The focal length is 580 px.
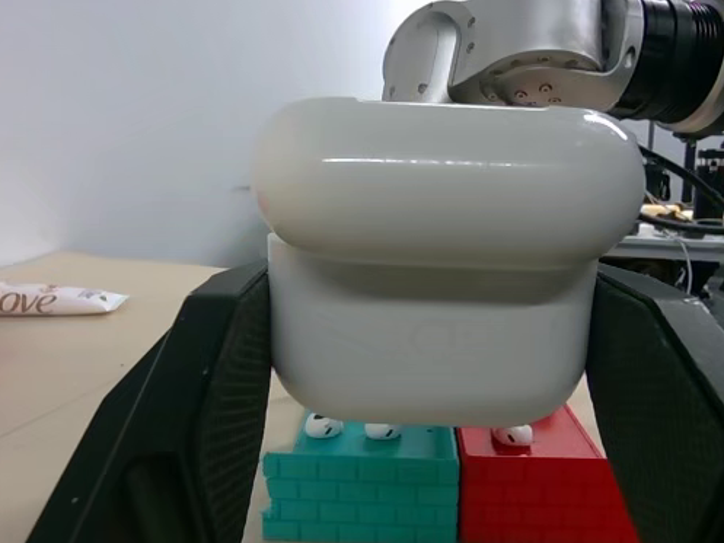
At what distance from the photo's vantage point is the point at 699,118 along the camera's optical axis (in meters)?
0.26

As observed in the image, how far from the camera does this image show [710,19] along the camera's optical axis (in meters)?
0.25

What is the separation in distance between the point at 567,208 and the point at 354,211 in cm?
2.7

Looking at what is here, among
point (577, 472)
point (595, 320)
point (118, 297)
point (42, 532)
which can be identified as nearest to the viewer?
point (42, 532)

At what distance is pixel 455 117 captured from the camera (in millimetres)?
76

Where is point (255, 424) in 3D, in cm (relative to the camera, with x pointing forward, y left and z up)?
(8.4, 1.5, -2.2)

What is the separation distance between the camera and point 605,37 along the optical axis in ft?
0.78

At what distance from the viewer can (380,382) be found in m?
0.09

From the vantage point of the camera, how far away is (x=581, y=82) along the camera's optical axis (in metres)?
0.24

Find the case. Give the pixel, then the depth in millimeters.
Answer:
(433, 258), 78 millimeters

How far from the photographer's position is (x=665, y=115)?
0.26 m

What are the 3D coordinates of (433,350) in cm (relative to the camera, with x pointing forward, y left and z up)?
(8.6, -1.1, -1.2)

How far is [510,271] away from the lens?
8.2 centimetres

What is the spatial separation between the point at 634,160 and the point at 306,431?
0.18 m

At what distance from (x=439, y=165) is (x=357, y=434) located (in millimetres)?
176

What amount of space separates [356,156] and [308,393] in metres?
0.04

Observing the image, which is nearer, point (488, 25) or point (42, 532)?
point (42, 532)
